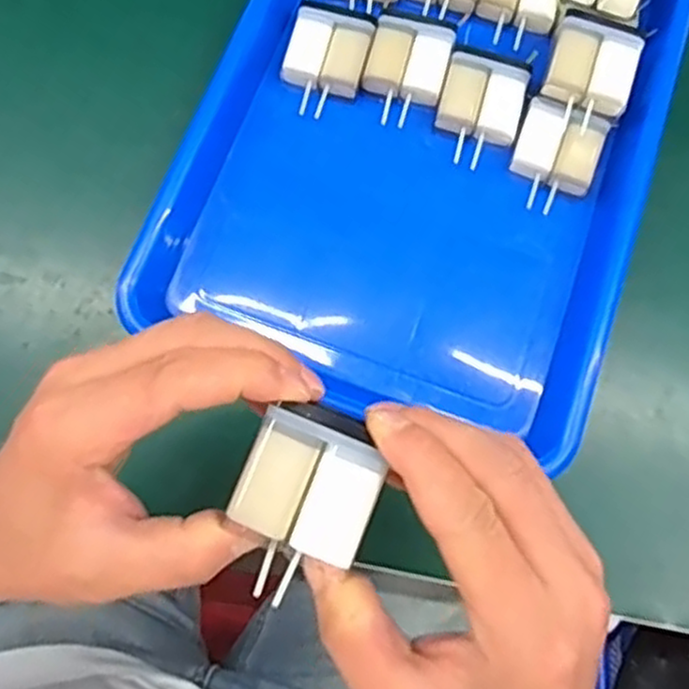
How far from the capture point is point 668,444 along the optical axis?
0.417 meters

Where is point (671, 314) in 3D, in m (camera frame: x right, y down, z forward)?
(0.192, -0.019, 0.428)

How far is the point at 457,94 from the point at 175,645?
1.386ft

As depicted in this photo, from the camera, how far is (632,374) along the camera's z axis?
0.425 metres

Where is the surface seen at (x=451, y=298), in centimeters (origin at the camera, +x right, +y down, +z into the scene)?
(6.1, -2.8, 41.4)

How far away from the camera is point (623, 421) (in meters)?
0.419

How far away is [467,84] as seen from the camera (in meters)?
0.406

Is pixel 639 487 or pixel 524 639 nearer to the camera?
pixel 524 639

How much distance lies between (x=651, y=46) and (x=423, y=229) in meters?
0.177

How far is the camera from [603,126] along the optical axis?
15.83 inches

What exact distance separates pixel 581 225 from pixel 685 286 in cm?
7.8

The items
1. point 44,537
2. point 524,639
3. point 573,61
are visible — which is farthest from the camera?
point 573,61

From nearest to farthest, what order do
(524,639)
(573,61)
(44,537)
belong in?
(524,639), (44,537), (573,61)

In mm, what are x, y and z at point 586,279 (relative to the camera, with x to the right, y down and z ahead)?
(133, -37, 399)

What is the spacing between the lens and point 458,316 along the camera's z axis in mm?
413

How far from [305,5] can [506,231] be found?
178mm

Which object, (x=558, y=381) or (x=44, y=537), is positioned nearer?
(x=44, y=537)

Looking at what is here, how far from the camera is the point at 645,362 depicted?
42.5 centimetres

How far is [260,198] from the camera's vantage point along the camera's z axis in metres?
0.416

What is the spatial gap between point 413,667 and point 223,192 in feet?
0.861

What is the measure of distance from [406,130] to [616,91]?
118 millimetres

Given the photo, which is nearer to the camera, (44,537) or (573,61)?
(44,537)

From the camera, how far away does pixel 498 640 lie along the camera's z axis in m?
0.236
